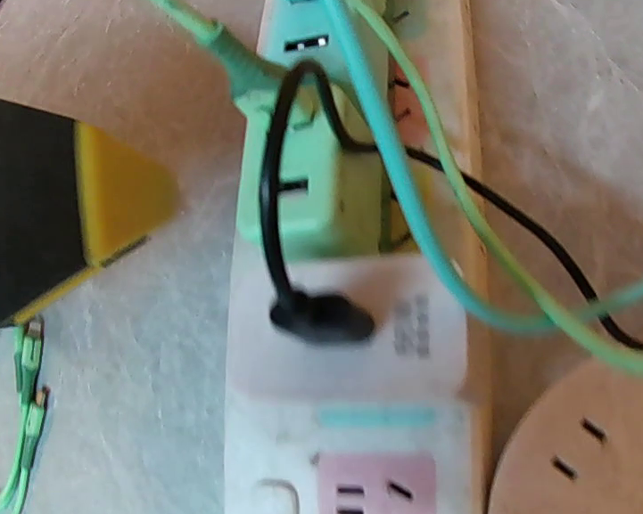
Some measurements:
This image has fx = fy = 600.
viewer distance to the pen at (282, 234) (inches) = not in the image
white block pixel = (400, 346)
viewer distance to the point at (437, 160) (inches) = 6.9
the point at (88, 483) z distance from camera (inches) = 8.9
